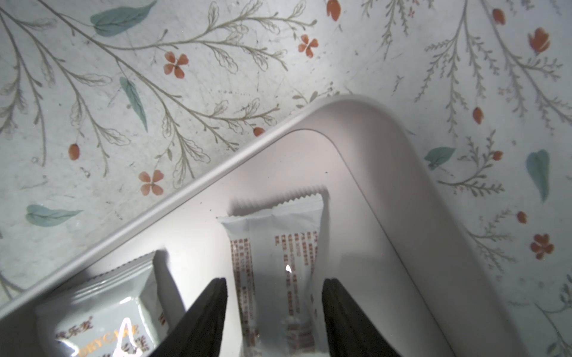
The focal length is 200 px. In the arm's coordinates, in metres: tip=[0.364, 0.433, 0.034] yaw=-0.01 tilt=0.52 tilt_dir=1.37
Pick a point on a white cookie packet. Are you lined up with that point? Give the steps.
White cookie packet: pixel (278, 246)
Going straight down, the gripper lands at: (277, 284)
Offset right in the picture ≈ 0.000 m
Offset up in the picture ≈ 0.016 m
Picture right, in the arm's axes = (cos(yaw), sin(yaw)) = (cos(-0.01), sin(-0.01)) = (1.000, -0.010)
Picture up, in the arm's axes = (-sin(yaw), cos(yaw)) = (0.010, 1.000)
Move = offset right × picture right + offset up × picture up = 0.000 × (1.000, -0.010) + 0.016 × (0.010, 1.000) = (0.000, 0.016) m
New position = tip + move = (0.364, 0.433) + (0.000, 0.016) = (0.364, 0.449) m
Distance to move = √(0.000² + 0.016²) = 0.016 m
Lined up (within 0.02 m)? 0.016 < 0.02, so yes
